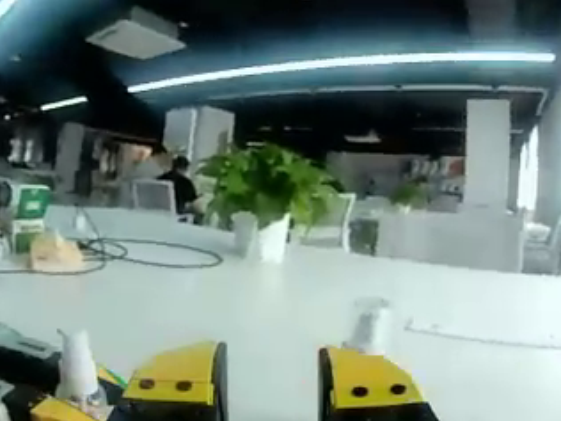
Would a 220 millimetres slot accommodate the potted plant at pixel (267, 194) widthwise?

no

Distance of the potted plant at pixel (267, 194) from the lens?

93.9 centimetres

